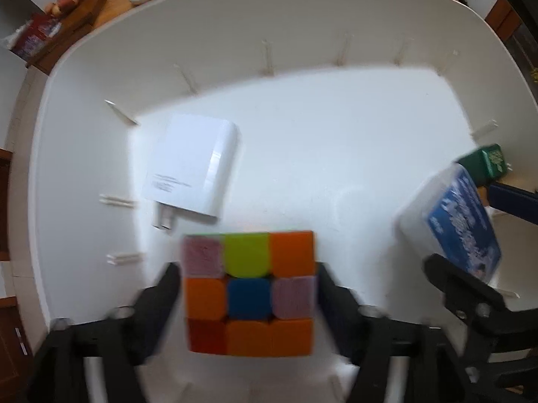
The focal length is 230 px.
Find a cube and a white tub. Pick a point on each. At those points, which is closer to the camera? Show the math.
Cube: pixel (249, 292), depth ~ 8.5 cm
White tub: pixel (318, 51), depth ~ 12.6 cm
Depths: 8.5 < 12.6
Answer: cube
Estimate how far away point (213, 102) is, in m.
0.154
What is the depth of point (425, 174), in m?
0.127
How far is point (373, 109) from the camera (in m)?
0.137
